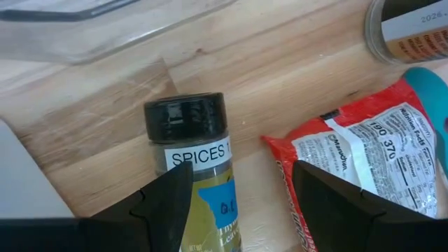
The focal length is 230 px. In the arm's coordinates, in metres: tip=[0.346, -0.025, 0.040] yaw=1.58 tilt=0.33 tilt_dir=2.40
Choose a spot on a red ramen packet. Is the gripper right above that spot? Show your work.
Red ramen packet: at (364, 161)
Spot straight below the gripper: (236, 158)
Gap right in the picture ~ 0.083 m
Gap up in the picture ~ -0.006 m
Picture right, in the arm's axes = (cos(yaw), sin(yaw)) = (cos(1.58), sin(1.58)) = (-0.009, 1.000)
Picture up, in the arm's axes = (-sin(yaw), cos(yaw)) = (-1.000, -0.009)
Move = gap right * picture right + gap up * picture up = 0.083 * (-0.009, 1.000) + (-0.006) * (-1.000, -0.009) = (0.005, 0.083) m
Goal = tip + move = (0.346, -0.025) + (0.005, 0.083) = (0.351, 0.058) m
Distance to move = sqrt(0.005**2 + 0.083**2) = 0.083 m
Lined up (within 0.02 m)? 0.083 >= 0.02, so no
